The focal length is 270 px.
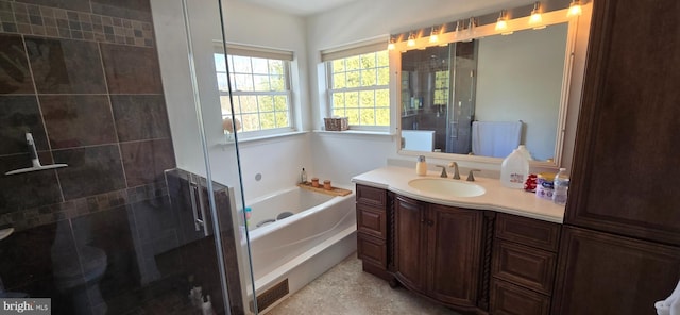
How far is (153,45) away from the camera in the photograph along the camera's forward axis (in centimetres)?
175

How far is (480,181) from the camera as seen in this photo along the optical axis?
193 cm

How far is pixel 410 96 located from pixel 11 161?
256cm

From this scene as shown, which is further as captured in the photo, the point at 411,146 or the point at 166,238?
the point at 411,146

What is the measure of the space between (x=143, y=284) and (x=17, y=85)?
133 cm

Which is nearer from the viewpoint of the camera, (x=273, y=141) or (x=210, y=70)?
(x=210, y=70)

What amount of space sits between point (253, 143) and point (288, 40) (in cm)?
115

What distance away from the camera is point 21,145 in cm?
139

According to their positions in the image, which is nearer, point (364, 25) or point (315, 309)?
point (315, 309)

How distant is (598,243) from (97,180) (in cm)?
266

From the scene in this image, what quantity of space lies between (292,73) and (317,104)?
1.44 ft

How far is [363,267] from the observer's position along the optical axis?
2242 millimetres

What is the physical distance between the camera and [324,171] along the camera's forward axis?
3225 millimetres

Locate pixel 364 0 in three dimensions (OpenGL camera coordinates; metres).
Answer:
(0.23, 1.44, -2.49)

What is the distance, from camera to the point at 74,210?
61.7 inches

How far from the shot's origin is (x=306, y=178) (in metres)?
3.28

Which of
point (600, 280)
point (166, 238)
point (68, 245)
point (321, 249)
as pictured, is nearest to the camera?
point (600, 280)

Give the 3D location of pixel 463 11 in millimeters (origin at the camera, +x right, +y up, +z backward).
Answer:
(902, 1064, -1970)

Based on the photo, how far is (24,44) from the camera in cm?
136

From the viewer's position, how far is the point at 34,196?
4.75ft

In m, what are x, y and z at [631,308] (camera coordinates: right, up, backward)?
(1.27, -0.65, -1.17)

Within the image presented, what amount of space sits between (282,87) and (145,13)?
148 cm

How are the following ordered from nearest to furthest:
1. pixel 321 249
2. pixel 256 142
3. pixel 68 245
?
pixel 68 245 < pixel 321 249 < pixel 256 142
